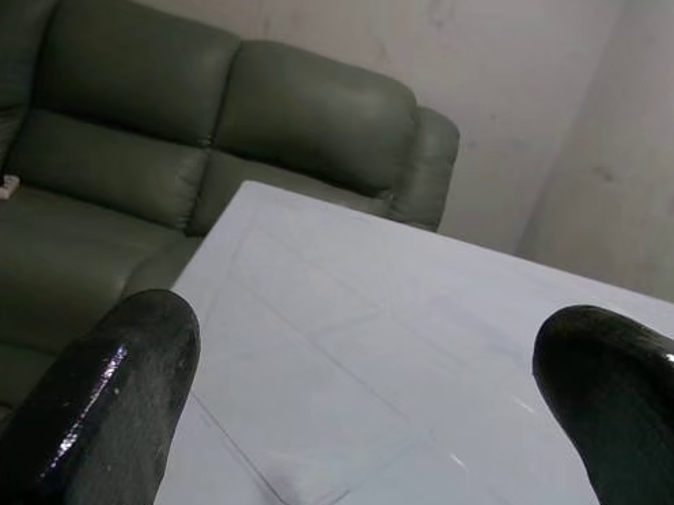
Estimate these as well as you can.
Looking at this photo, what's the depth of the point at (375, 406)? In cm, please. 33.5 cm, roughly.
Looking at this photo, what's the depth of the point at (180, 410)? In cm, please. 9.5 cm, roughly.
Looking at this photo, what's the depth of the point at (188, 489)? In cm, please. 22.5 cm, roughly.
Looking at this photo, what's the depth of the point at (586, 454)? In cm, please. 8.8 cm, roughly.
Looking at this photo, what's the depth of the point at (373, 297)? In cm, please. 52.1 cm, roughly.
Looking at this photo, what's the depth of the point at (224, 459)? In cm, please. 24.9 cm, roughly.
